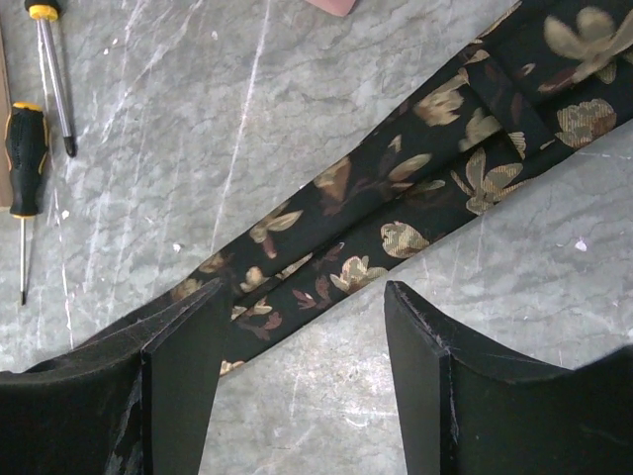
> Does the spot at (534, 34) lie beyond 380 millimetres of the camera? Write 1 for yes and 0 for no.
0
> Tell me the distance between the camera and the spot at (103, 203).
303 millimetres
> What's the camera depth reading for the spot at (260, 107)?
241 millimetres
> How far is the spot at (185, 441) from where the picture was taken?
103 millimetres
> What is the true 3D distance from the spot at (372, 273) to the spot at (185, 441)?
128 millimetres
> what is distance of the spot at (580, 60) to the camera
160 millimetres
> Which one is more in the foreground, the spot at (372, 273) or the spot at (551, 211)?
the spot at (551, 211)
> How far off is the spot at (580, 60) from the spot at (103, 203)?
292 millimetres
